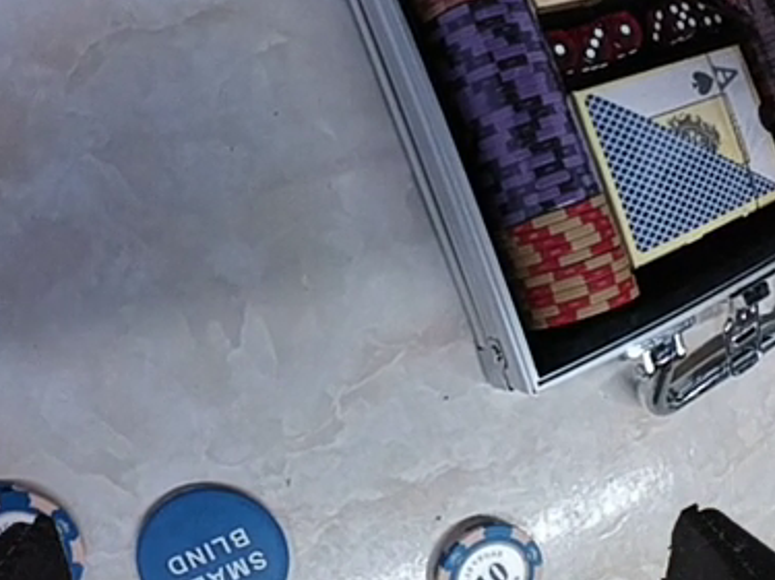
Were the chrome handle seen at (x=751, y=333) and the blue round button seen at (x=213, y=550) swapped, would the camera then see the blue round button seen at (x=213, y=550) to the left or right of the chrome handle seen at (x=751, y=333)? Right
If this photo were mirrored left-to-right, would the chrome handle seen at (x=751, y=333) then appear to the left of the blue round button seen at (x=213, y=550)? Yes
